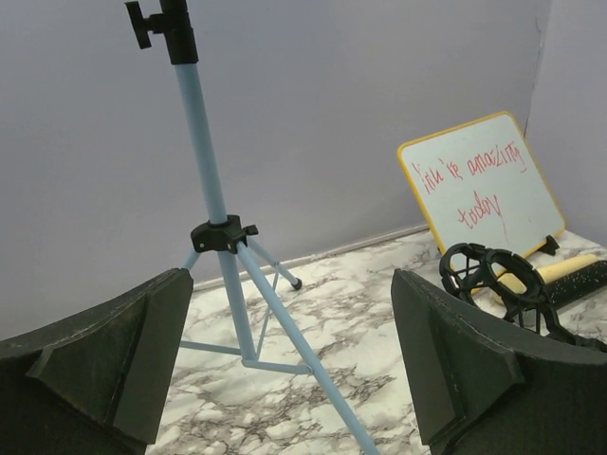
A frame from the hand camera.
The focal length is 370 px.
* **fingertip distance (the small tripod at 222,234) (inches):** 10
